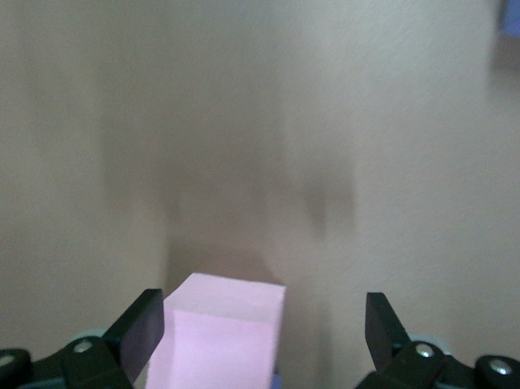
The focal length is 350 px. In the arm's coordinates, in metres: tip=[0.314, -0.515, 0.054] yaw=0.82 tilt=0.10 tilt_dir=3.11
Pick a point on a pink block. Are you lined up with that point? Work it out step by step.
Pink block: pixel (220, 340)
Going straight down, the gripper lands at: (278, 273)
Gap right in the image ~ -0.022 m
Gap up in the image ~ -0.013 m
Image right, in the arm's axes = (cos(yaw), sin(yaw)) = (cos(0.82), sin(0.82)) = (0.682, 0.731)
Image up, in the arm's axes = (-sin(yaw), cos(yaw)) = (-0.731, 0.682)
Move = gap right * image right + gap up * image up = -0.022 * (0.682, 0.731) + (-0.013) * (-0.731, 0.682) = (-0.006, -0.025) m
New position = tip + move = (0.314, -0.515) + (-0.006, -0.025) = (0.308, -0.540) m
Distance to move = sqrt((-0.006)**2 + (-0.025)**2) = 0.026 m
Lined up (within 0.02 m)? 0.026 >= 0.02, so no
